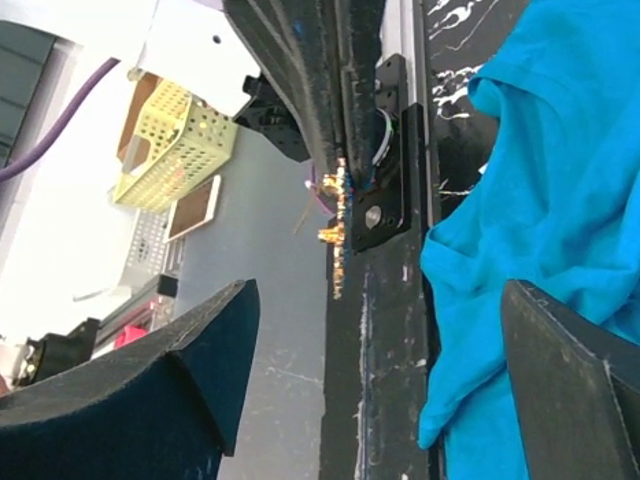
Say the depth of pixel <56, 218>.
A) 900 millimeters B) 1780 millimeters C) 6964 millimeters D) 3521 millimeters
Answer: B
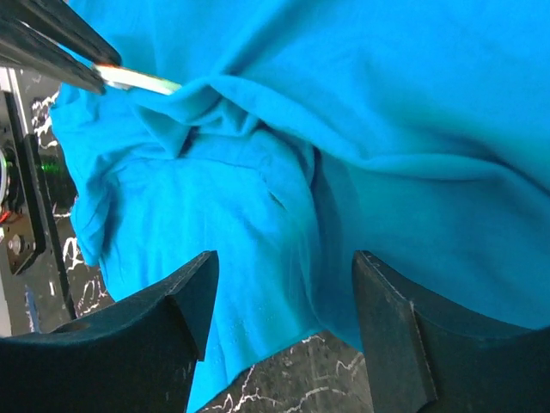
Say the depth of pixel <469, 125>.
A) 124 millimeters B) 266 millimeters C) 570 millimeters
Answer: A
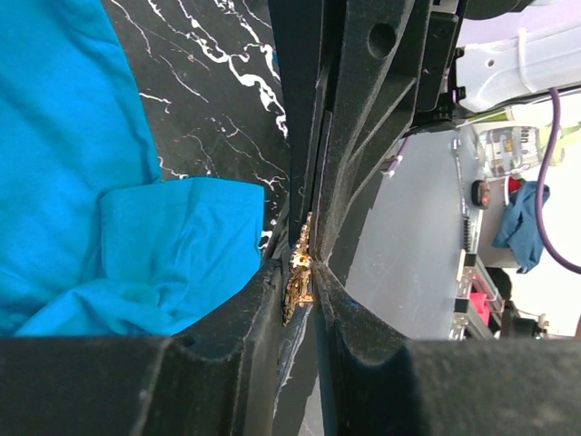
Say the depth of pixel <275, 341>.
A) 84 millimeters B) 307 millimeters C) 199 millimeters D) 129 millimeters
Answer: D
